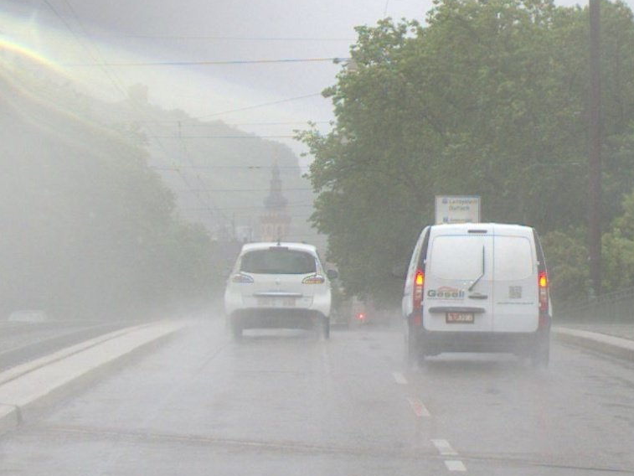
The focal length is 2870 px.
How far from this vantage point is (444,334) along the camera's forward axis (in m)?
33.8

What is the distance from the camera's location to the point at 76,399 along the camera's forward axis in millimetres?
24960

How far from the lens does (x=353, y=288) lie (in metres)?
48.0

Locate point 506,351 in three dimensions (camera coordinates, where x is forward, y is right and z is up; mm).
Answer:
(34228, 2255, -1344)

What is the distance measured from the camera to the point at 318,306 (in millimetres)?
47583

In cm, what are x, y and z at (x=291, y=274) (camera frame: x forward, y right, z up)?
(4752, -43, -60)

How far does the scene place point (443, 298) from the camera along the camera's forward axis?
112 feet

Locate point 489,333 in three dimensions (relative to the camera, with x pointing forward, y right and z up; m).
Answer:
(34.03, 2.05, -1.12)

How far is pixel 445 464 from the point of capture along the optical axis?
19359 mm

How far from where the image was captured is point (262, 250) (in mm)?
47796

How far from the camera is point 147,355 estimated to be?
112ft

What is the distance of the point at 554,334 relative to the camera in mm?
34095
